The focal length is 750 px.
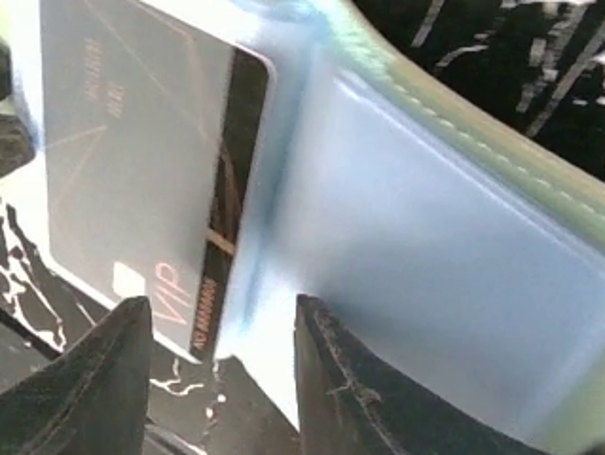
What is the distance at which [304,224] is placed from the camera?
0.142m

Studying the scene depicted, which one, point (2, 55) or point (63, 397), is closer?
point (63, 397)

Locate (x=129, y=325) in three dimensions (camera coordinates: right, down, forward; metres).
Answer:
(-0.029, 0.017, 0.125)

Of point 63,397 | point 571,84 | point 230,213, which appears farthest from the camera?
point 230,213

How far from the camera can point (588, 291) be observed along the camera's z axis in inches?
4.38

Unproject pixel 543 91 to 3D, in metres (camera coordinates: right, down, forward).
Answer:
(0.036, -0.021, 0.117)

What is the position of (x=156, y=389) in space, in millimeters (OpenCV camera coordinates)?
(-46, 51, 232)

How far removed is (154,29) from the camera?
13.3 cm

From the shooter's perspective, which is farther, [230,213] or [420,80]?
[230,213]

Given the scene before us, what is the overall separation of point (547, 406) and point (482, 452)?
5.5 cm

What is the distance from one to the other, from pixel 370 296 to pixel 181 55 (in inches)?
2.20

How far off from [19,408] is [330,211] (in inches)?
2.66

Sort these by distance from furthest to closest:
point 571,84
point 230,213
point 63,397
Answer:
point 230,213, point 571,84, point 63,397

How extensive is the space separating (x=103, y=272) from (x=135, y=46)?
68mm

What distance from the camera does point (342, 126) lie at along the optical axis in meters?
0.125

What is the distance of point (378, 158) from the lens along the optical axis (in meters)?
0.123

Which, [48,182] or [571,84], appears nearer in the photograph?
[571,84]

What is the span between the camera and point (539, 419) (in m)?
0.129

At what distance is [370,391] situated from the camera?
9.7 cm

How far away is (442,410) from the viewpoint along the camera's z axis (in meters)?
0.093

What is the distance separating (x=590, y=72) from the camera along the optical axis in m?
0.112

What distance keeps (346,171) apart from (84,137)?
64mm

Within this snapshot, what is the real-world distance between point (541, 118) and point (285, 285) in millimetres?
61
